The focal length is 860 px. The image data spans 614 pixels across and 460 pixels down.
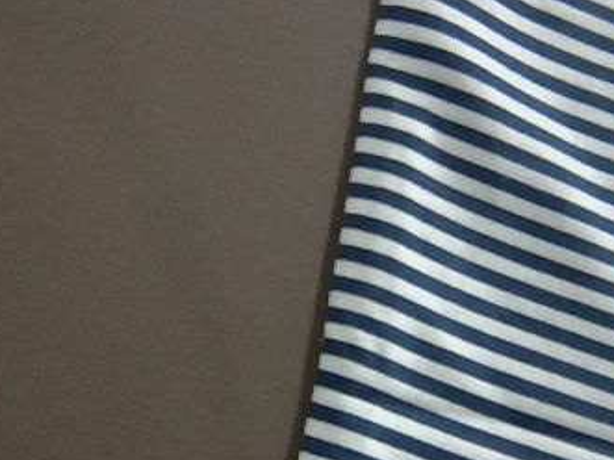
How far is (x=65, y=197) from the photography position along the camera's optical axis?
0.166 meters

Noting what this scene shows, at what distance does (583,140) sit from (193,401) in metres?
0.104

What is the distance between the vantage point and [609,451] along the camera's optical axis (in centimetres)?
18.4

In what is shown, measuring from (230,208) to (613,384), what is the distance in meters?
0.089

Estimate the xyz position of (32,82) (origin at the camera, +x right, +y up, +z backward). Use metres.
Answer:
(-0.054, 0.029, -0.169)

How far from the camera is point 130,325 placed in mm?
164

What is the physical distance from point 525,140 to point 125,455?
0.107 meters

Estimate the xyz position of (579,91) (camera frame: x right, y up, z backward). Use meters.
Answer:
(0.060, 0.030, -0.202)

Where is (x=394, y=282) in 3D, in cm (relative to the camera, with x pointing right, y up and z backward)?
(1.8, -1.1, -17.7)

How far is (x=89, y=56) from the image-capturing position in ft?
0.566

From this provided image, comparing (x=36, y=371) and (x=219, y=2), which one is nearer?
(x=36, y=371)

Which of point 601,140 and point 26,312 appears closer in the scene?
point 26,312

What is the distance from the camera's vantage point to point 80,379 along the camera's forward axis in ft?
0.527

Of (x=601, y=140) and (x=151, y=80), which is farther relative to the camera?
(x=601, y=140)

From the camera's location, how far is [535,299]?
7.35 inches

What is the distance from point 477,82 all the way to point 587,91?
0.029 meters

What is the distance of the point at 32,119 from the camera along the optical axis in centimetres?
16.8

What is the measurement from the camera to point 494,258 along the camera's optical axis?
0.610 feet

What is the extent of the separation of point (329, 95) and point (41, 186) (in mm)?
62

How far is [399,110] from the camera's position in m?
0.184
